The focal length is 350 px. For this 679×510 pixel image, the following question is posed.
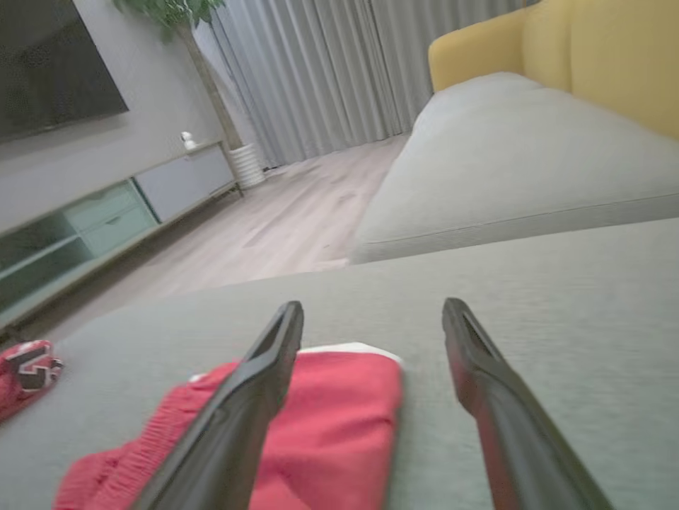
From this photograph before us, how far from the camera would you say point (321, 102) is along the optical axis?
12.106ft

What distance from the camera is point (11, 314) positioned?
1.605 metres

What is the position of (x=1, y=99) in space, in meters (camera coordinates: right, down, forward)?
(-1.747, -0.802, 1.910)

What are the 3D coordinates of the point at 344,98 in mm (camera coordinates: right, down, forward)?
(60, -1548, 3598)

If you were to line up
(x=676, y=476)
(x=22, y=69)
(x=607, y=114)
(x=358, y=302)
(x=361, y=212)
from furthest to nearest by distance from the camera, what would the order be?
(x=22, y=69) > (x=361, y=212) > (x=607, y=114) > (x=358, y=302) > (x=676, y=476)

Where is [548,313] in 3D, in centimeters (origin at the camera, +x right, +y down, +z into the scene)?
(14.3, 4.0, 22.5)

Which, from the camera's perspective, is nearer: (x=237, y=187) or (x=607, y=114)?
(x=607, y=114)

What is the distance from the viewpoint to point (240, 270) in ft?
5.293

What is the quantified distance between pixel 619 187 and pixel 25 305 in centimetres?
222.8

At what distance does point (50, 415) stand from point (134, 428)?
0.135 metres

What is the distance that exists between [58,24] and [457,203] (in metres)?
2.839

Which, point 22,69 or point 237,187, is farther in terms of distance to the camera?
point 237,187

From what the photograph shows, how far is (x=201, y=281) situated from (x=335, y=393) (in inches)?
63.48

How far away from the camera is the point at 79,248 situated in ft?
6.431

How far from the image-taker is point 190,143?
291.8 cm

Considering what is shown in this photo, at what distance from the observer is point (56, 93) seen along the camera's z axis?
7.109ft

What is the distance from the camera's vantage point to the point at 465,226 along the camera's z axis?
50.6cm

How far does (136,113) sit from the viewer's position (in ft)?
8.864

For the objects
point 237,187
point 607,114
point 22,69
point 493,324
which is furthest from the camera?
point 237,187

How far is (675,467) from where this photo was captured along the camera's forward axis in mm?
123

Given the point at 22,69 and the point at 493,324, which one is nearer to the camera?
the point at 493,324

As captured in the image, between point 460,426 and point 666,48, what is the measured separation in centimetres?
81.5

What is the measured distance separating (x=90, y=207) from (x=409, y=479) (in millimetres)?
2325
